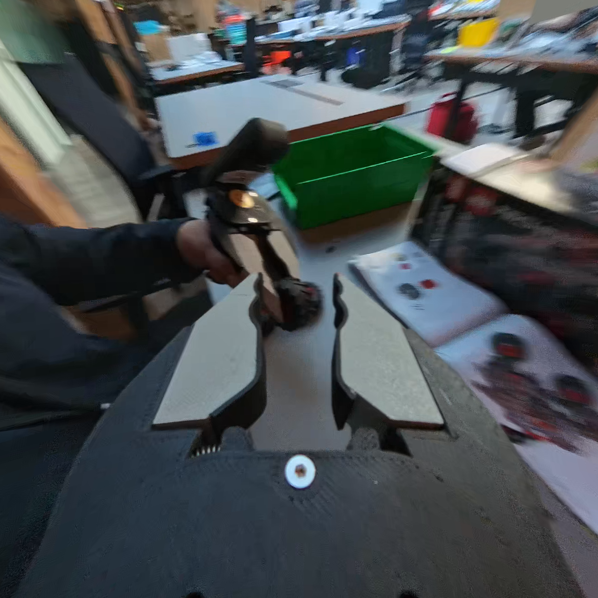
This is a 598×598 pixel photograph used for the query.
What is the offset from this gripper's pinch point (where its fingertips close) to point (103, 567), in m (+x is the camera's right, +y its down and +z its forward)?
(-0.029, 0.055, -0.114)

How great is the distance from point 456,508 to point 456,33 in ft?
18.580

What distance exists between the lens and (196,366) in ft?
0.253

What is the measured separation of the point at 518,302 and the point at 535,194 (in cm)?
13.0

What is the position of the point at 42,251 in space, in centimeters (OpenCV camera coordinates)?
(-32.6, -6.0, 31.8)

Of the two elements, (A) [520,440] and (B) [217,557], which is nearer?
(B) [217,557]

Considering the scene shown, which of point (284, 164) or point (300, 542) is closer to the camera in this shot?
point (300, 542)

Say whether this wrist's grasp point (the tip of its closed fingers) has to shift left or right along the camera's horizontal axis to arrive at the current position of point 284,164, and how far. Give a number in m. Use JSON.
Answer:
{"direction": "left", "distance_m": 0.035}

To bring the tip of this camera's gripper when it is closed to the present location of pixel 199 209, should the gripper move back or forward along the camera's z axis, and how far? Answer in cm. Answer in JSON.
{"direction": "forward", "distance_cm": 45.8}

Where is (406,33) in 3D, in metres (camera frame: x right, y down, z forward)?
(1.480, -3.662, 3.460)

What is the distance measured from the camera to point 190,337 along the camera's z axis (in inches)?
3.48

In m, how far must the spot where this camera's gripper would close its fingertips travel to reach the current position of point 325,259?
0.312

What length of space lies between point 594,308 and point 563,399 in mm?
99

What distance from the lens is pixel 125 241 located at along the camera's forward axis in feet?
1.140

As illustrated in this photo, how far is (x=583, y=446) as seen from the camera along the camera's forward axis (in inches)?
9.37

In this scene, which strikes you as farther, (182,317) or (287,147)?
(182,317)

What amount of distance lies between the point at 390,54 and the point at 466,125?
1.344m

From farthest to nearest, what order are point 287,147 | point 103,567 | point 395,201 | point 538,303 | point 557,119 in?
point 557,119
point 395,201
point 538,303
point 287,147
point 103,567

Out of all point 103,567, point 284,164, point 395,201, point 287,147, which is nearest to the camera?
point 103,567

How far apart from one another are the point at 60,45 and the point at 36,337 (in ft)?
22.826

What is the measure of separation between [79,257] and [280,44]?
194.39 inches

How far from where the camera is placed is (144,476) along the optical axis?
0.171 ft

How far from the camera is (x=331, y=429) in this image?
0.888 ft

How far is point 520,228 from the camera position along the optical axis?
288mm

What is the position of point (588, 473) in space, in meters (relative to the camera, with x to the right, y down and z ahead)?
(0.260, 0.157, 0.225)

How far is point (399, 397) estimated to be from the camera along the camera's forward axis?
0.069 metres

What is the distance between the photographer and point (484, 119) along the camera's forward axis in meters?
2.724
